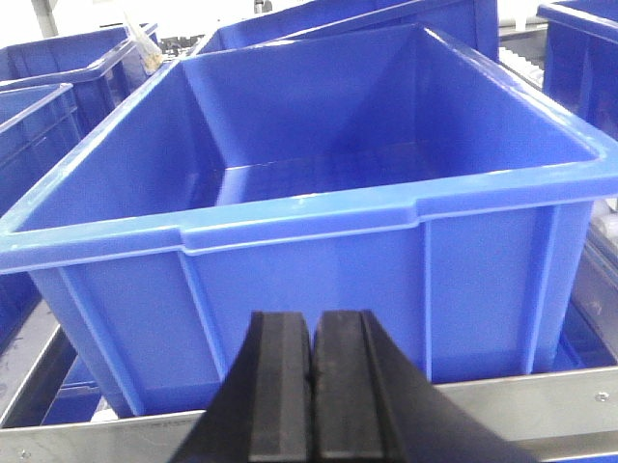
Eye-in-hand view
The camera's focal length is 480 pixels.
What's the z-distance of the spot at (241,122) from the camera? Answer in centimetres. approximately 70.2 cm
Identify whichever of the spot at (439,45) and the spot at (381,166) lies farther from the camera. the spot at (381,166)
Along the viewing direction, how far away is the spot at (432,313)? Answer in centimetres. approximately 30.1 cm
Depth of the spot at (506,130) from the viewer? Answer in centimetres. approximately 37.3 cm
Depth reading at the spot at (240,368)? Answer in centimetres. approximately 9.1 cm
What depth does the camera see the spot at (519,432) at? Answer in centimetres. approximately 35.3 cm
